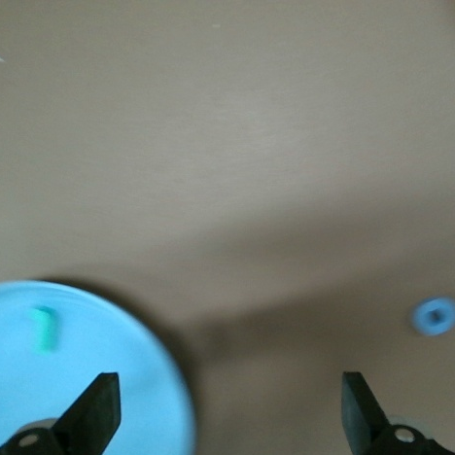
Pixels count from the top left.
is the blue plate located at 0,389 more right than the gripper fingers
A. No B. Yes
A.
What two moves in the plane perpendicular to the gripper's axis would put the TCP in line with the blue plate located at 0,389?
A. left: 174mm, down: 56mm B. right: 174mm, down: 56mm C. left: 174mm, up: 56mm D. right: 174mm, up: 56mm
A.
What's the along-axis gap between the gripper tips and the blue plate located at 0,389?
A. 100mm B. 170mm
A.
